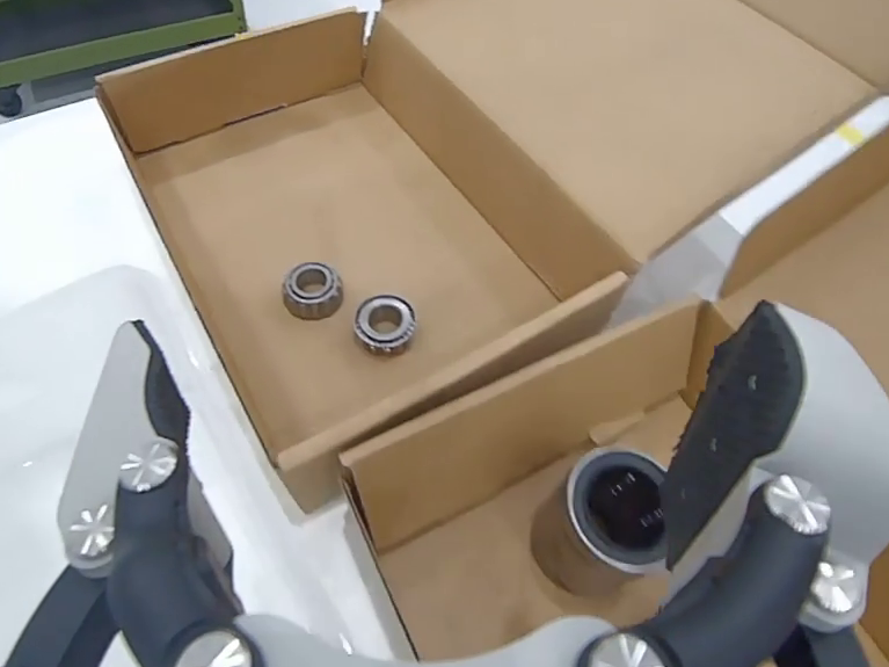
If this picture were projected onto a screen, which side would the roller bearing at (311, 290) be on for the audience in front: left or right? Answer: left
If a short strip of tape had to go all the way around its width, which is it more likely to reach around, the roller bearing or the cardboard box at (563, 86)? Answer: the roller bearing
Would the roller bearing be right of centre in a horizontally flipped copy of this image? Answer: yes
